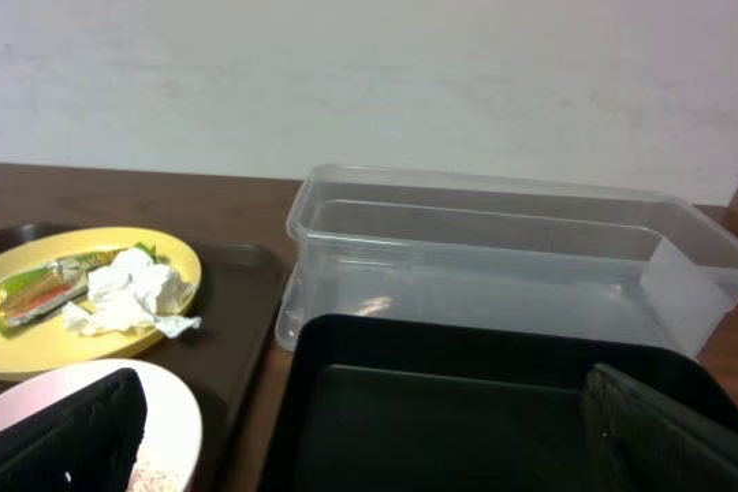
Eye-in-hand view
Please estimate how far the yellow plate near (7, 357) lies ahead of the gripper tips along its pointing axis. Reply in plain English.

Roughly 17.1 cm ahead of the tips.

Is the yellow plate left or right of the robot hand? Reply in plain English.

Confirmed: left.

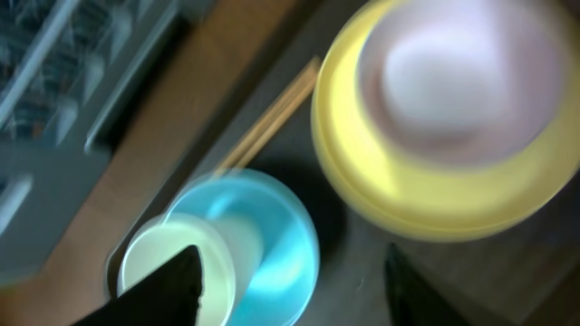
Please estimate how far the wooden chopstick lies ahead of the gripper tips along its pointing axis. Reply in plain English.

Roughly 17.7 cm ahead of the tips.

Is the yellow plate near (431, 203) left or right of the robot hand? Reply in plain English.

Confirmed: right.

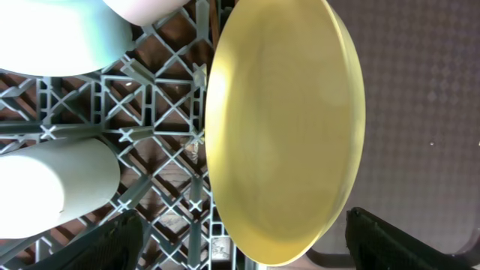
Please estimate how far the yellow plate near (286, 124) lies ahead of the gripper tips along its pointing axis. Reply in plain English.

Roughly 8.5 cm ahead of the tips.

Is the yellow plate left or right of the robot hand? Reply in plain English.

Confirmed: right.

